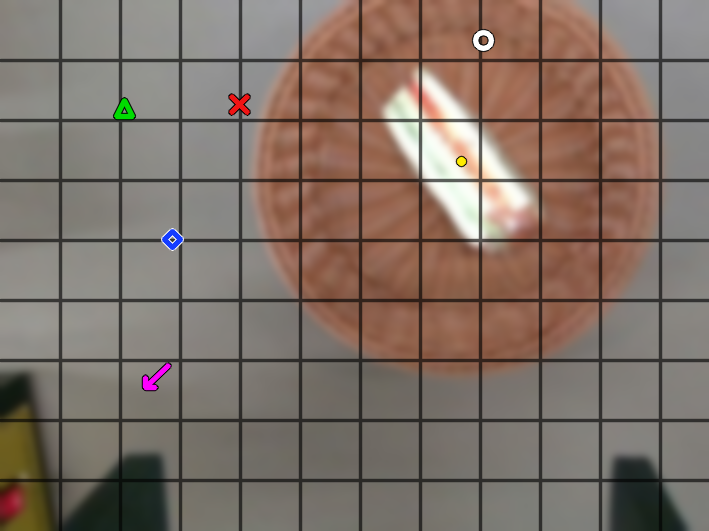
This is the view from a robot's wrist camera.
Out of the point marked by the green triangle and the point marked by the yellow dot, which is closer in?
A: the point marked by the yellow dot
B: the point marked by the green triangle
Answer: A
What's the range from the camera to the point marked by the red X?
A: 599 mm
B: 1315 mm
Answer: A
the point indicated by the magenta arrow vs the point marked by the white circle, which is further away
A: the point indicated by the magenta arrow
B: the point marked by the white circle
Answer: A
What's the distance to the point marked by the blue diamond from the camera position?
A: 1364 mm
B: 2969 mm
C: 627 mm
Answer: C
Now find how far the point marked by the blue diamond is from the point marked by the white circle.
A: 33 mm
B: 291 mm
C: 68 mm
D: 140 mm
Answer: B
